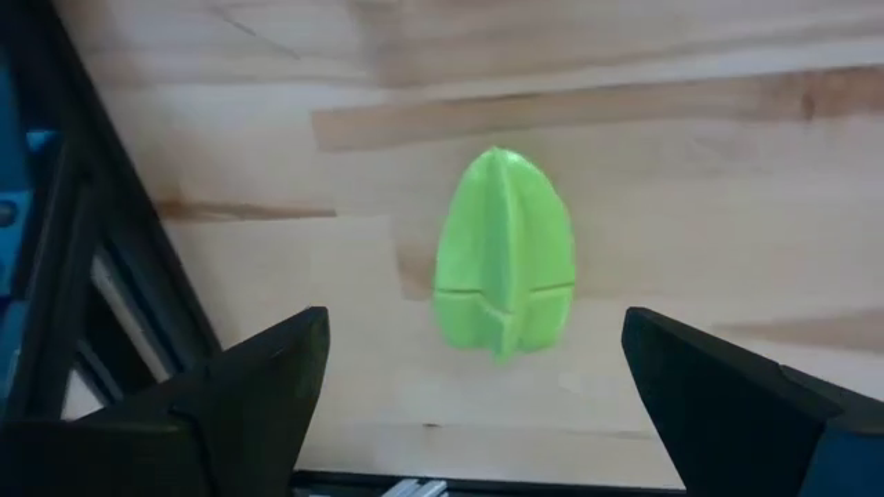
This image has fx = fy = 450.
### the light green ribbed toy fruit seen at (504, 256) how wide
0.046m.

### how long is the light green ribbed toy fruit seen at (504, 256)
0.066m.

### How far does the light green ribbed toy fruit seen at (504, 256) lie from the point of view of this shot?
0.146m.

